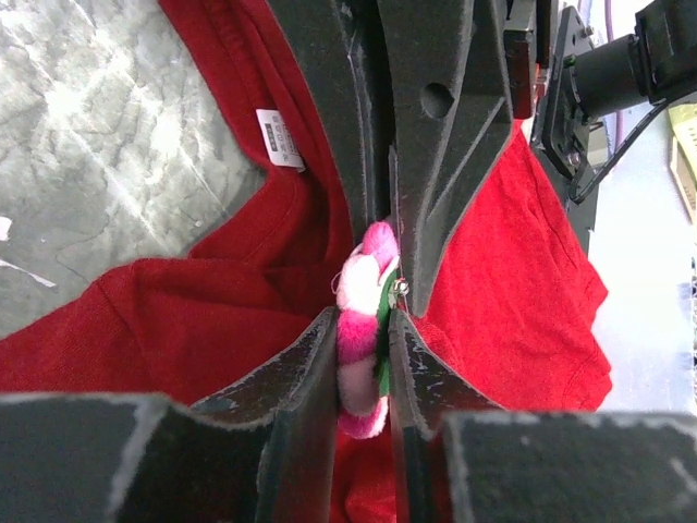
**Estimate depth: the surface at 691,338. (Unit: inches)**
26

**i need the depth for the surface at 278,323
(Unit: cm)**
16

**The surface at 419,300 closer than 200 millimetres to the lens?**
yes

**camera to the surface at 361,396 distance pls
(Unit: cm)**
13

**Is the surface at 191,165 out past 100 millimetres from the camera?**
yes

